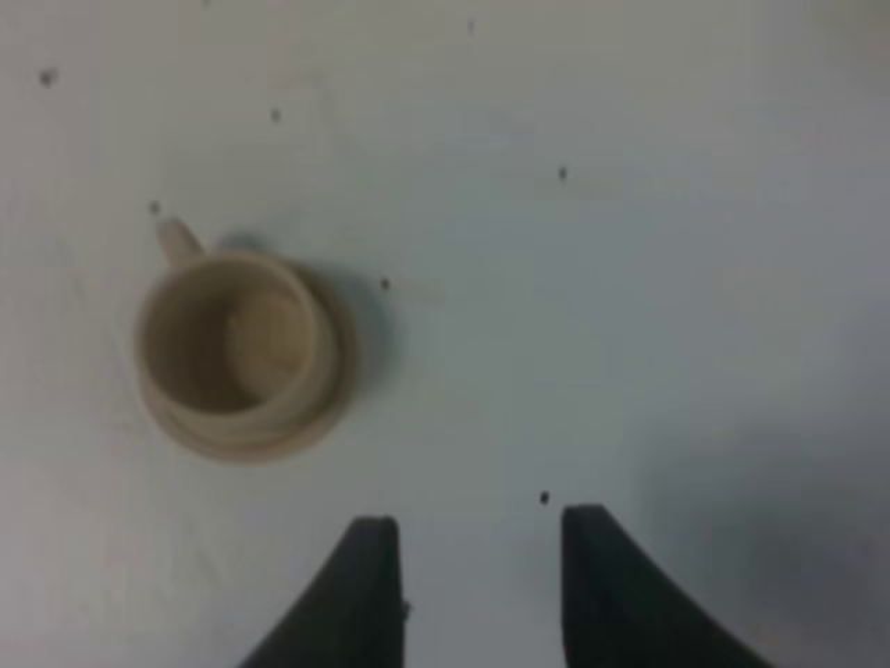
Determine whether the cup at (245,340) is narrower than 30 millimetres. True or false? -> False
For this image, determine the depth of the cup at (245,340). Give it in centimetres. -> 29.4
